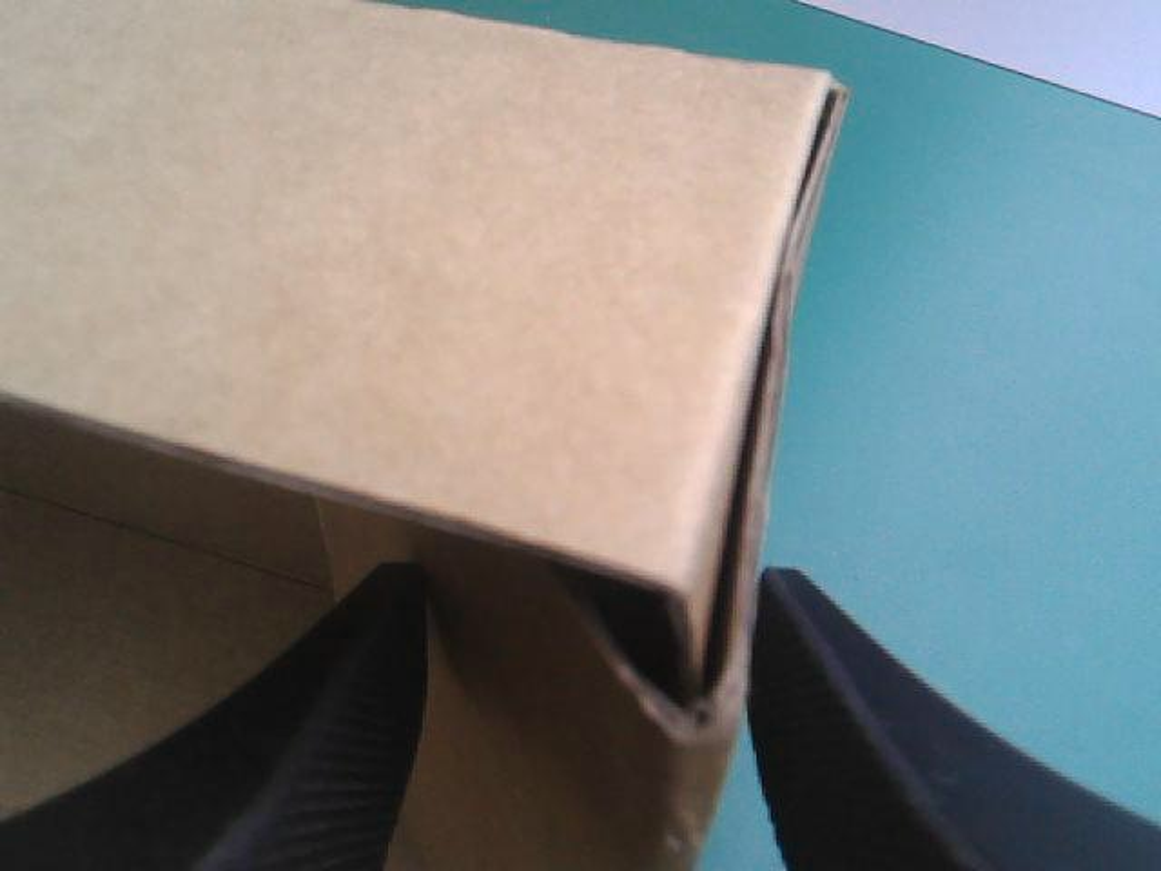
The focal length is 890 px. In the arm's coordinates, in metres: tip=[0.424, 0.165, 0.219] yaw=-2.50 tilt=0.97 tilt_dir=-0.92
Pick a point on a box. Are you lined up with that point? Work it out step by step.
Box: at (372, 282)
Spot straight below the gripper: (588, 629)
Offset right in the image ~ -0.024 m
Offset up in the image ~ 0.023 m
Image right, in the arm's axes = (cos(yaw), sin(yaw)) = (cos(-2.50), sin(-2.50)) = (-0.801, -0.598)
Image up, in the arm's axes = (-sin(yaw), cos(yaw)) = (0.598, -0.801)
Move = offset right * image right + offset up * image up = -0.024 * (-0.801, -0.598) + 0.023 * (0.598, -0.801) = (0.033, -0.004) m
Target = tip + move = (0.424, 0.165) + (0.033, -0.004) = (0.457, 0.161) m
Length of the move = sqrt(0.033**2 + (-0.004)**2) = 0.033 m
Lined up (within 0.02 m)? 0.033 >= 0.02, so no
